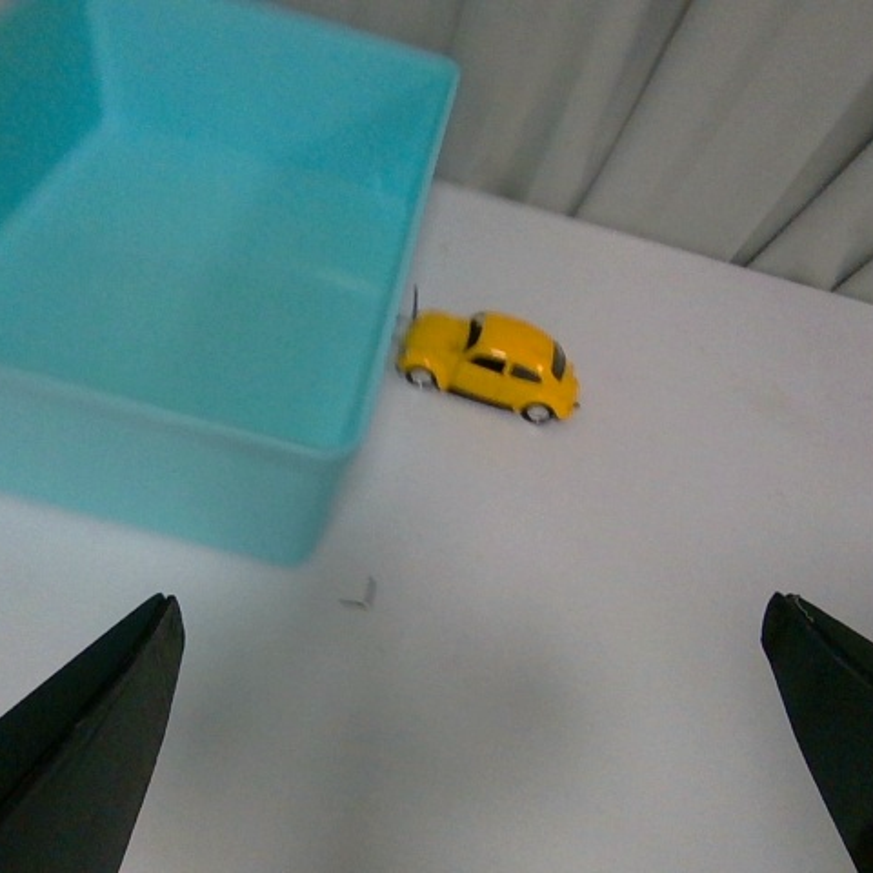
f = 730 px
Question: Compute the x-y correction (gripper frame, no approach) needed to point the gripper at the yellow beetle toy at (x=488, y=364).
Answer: Right: 4.1 cm, down: 9.0 cm.

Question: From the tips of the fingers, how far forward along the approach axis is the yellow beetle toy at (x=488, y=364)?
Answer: 28.9 cm.

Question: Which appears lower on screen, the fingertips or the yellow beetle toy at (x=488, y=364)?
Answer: The fingertips.

